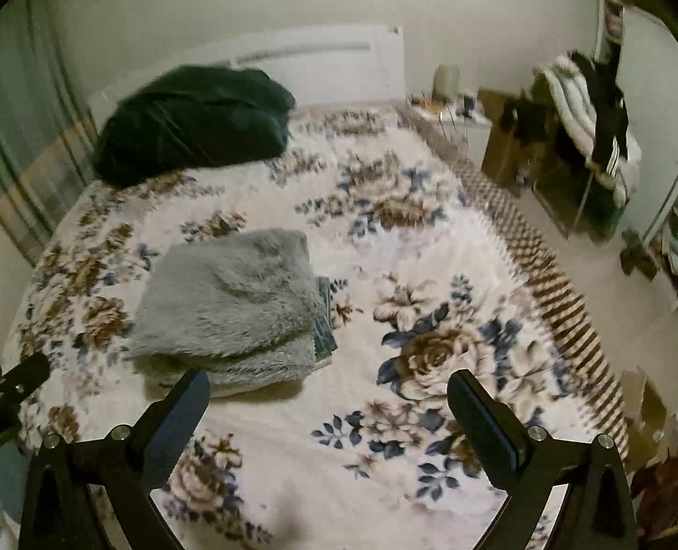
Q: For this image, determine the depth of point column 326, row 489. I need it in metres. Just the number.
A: 0.209
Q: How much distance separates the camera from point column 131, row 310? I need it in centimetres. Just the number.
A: 34.4
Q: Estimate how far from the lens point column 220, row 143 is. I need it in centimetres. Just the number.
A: 60.9
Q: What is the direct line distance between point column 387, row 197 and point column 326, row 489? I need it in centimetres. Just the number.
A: 46.2
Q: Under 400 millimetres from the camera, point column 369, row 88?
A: No.
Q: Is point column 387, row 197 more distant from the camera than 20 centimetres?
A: Yes.
